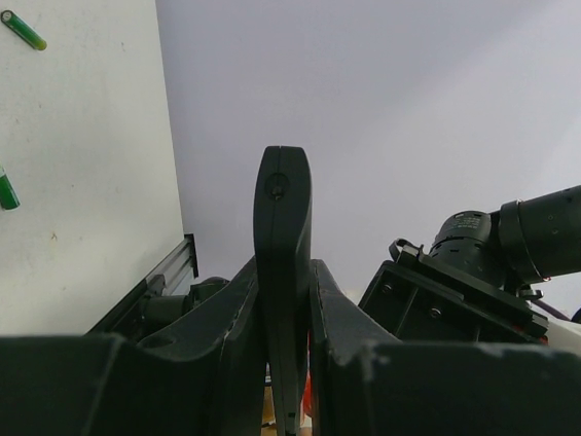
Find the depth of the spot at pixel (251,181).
roughly 81.6 cm
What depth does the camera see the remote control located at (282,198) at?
roughly 9.2 cm
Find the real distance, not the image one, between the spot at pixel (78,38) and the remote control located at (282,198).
roughly 45.1 cm
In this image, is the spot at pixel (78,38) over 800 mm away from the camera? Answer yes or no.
no
